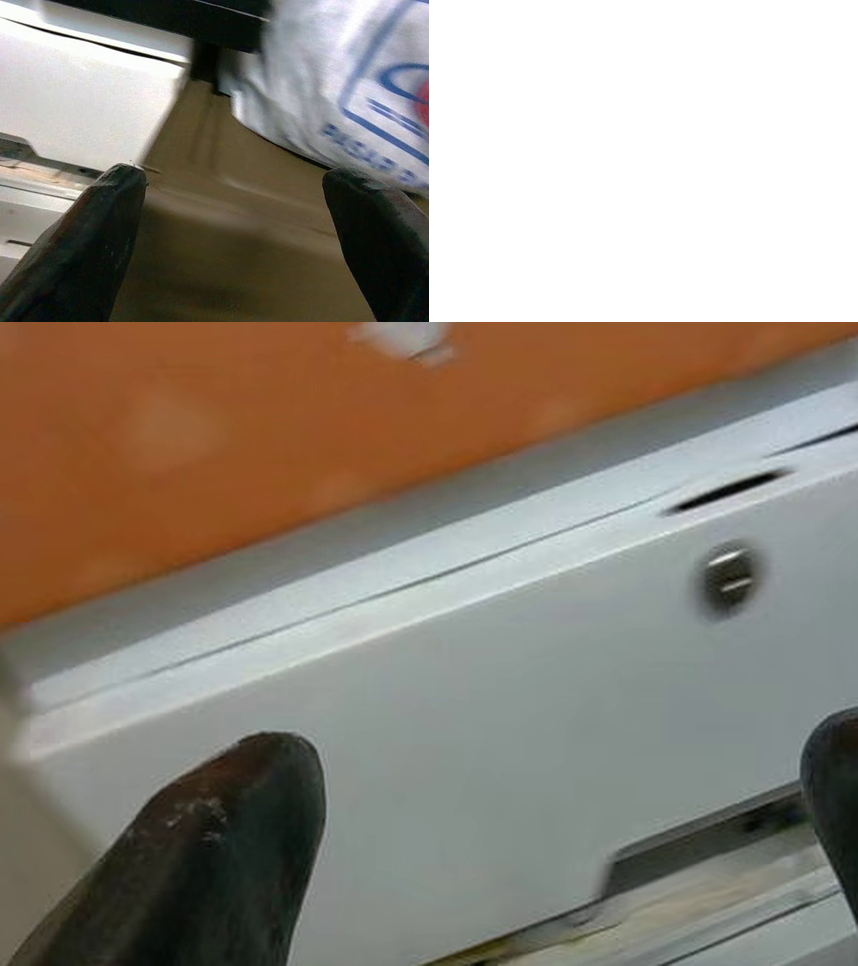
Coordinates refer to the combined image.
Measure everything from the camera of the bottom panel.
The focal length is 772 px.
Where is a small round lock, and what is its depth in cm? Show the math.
Location: (728, 576)
Opposite edges: (705, 598), (755, 559)
Apparent span = √((755 - 705)² + (598 - 559)²) = 63 px
Real span ≈ 1.9 cm
Distance = focal length × real span / apparent span = 772 × 1.9 / 63 = 23.3 cm
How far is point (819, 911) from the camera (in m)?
0.405
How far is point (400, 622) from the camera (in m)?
0.213
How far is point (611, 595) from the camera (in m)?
0.223
